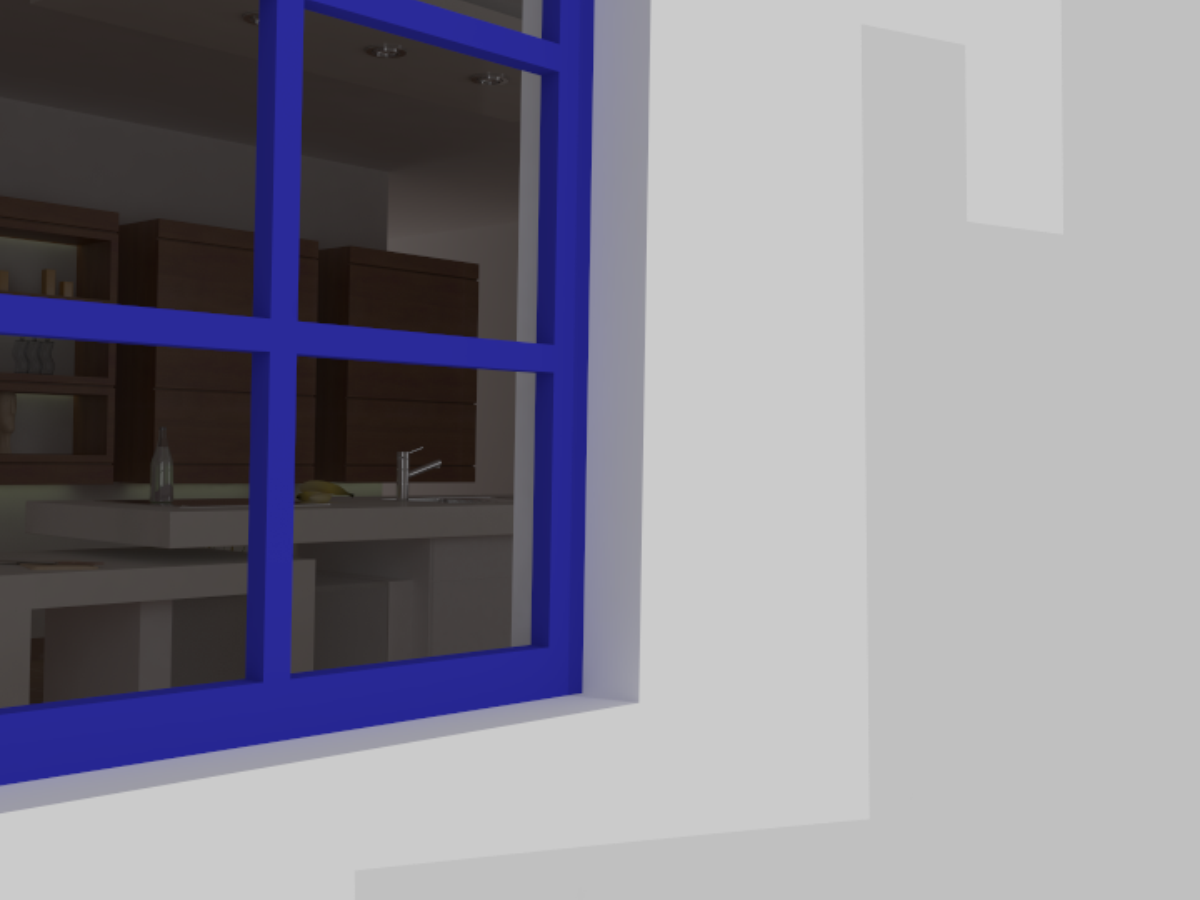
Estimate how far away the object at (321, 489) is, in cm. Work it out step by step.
Opposite edges: (296, 495), (354, 495)
Real size ≈ 19.5 cm
Size in pixels = 354 - 296 = 58 px
Focal length ≈ 1480 px
Distance from the camera = focal length × real size / size in pixels = 1480 × 19.5 / 58 = 497.6 cm
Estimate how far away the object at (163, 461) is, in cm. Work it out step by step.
Opposite edges: (162, 428), (161, 503)
Real size ≈ 22.9 cm
Size in pixels = √((162 - 161)² + (503 - 428)²) = 75 px
Distance from the camera = focal length × real size / size in pixels = 1480 × 22.9 / 75 = 451.9 cm
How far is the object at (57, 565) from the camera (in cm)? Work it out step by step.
Opposite edges: (14, 565), (101, 565)
Real size ≈ 23.7 cm
Size in pixels = 101 - 14 = 87 px
Distance from the camera = focal length × real size / size in pixels = 1480 × 23.7 / 87 = 403.2 cm
